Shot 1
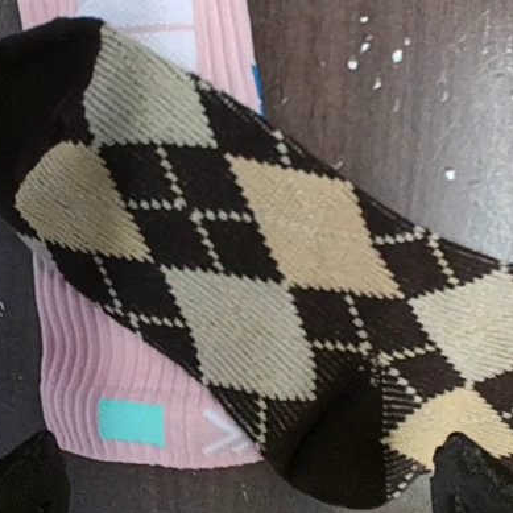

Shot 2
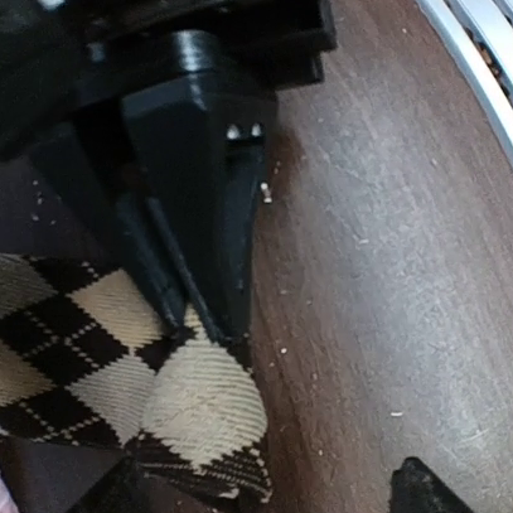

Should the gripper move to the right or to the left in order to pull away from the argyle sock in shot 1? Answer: Left
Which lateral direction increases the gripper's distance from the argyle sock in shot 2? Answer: Right
